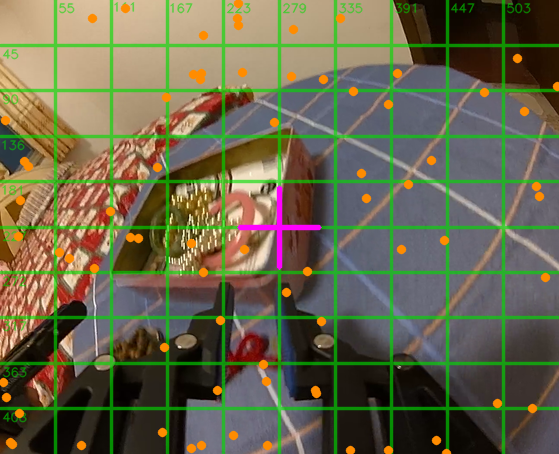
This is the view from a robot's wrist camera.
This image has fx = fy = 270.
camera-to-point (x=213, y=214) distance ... 263 millimetres
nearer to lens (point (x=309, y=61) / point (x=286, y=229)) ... Point (x=286, y=229)
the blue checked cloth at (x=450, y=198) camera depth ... 164 millimetres
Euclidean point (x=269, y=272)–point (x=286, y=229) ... 34 millimetres
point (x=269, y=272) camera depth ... 156 millimetres
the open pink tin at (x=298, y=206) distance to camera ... 200 millimetres
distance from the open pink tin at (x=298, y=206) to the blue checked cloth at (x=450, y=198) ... 117 millimetres
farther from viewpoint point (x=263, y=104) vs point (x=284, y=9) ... Point (x=284, y=9)
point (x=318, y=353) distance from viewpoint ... 76 millimetres
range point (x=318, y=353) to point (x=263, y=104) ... 379 millimetres
